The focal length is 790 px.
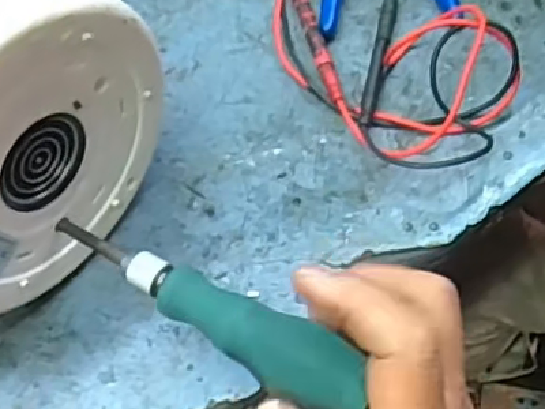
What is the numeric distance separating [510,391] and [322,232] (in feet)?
2.829

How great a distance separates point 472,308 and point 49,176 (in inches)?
26.10

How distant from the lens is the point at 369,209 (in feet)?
1.287

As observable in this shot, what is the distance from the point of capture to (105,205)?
381mm

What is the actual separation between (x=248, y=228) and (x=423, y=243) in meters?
0.086

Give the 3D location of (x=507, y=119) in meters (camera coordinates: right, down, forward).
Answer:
(0.124, -0.045, 0.408)

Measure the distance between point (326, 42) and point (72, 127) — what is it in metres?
0.166

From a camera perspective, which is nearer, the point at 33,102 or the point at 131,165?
the point at 33,102

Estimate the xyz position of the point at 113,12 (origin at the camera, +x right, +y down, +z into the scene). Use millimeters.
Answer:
(-64, -77, 315)

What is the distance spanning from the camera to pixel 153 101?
1.223 feet

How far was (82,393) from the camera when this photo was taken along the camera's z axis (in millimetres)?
361

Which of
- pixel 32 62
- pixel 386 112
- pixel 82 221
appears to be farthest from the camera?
pixel 386 112

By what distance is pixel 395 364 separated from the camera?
258 mm

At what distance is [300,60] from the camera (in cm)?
43.9

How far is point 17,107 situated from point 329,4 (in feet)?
0.690

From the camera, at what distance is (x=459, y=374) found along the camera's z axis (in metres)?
0.292

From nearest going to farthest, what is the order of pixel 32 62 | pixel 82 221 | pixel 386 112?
pixel 32 62
pixel 82 221
pixel 386 112

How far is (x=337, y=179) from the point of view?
1.321 feet

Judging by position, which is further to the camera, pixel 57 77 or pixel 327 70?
pixel 327 70

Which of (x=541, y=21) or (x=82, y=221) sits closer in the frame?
(x=82, y=221)

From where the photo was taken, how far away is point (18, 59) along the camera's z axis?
28.5 centimetres

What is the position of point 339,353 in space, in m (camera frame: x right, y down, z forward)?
(0.025, 0.054, 0.288)
